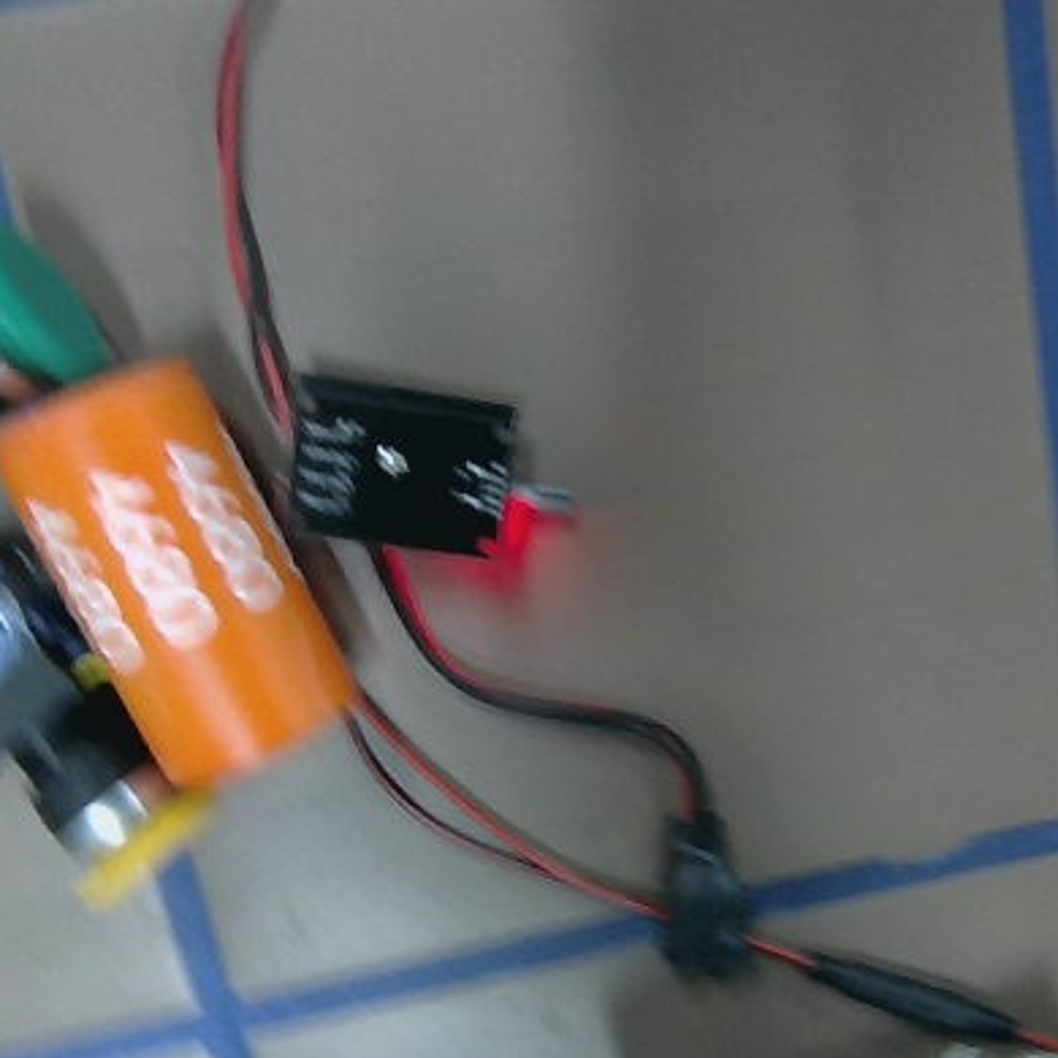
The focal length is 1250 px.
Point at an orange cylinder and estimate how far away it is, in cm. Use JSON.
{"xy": [123, 473], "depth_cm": 25.3}
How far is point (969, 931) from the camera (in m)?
0.335
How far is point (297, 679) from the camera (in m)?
0.271
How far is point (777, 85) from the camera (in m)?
0.290
